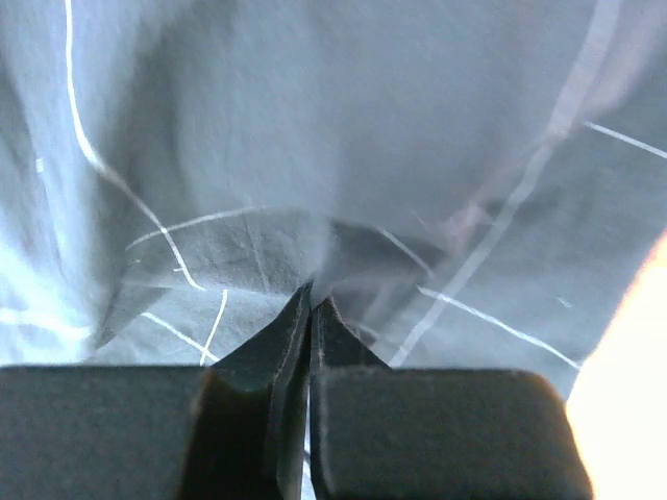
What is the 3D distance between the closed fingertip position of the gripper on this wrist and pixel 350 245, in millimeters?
30

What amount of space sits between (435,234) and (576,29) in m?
0.08

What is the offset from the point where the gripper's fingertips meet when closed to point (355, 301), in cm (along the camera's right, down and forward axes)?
(1.7, 0.4, 2.4)

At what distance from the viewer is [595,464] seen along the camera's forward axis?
0.691 feet

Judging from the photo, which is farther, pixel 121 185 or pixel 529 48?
pixel 121 185

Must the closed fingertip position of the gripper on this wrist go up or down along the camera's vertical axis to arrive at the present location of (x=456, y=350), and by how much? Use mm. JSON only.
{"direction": "down", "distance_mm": 29}

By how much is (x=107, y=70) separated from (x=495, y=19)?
0.14m

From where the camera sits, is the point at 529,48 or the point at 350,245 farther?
the point at 350,245

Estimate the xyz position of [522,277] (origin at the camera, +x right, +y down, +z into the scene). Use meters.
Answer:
(0.082, 0.013, 0.172)

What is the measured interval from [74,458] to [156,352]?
18.2 cm

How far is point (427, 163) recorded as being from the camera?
0.502 feet

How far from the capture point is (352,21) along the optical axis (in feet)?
0.45

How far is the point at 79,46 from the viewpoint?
14.6cm

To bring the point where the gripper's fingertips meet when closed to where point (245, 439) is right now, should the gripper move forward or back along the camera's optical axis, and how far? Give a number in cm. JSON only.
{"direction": "back", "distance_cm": 10.1}

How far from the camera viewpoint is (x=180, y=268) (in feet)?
0.60

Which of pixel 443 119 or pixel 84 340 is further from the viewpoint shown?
pixel 84 340

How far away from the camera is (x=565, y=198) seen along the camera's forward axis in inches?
6.10

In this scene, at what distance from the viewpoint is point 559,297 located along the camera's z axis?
171 mm

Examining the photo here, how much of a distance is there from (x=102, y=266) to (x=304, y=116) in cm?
11.3

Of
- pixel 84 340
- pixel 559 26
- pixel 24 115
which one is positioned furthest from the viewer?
pixel 84 340

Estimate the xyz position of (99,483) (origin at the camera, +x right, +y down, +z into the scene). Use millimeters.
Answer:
(-17, 17, 29)

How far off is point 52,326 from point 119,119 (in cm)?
11.1

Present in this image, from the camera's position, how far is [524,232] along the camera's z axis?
16.5 centimetres

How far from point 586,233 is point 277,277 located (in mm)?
124

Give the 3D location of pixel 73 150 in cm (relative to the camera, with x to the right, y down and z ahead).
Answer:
(-10.3, -3.9, 16.1)

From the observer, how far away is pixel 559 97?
13.9cm

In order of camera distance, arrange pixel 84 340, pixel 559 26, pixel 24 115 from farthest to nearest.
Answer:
1. pixel 84 340
2. pixel 24 115
3. pixel 559 26
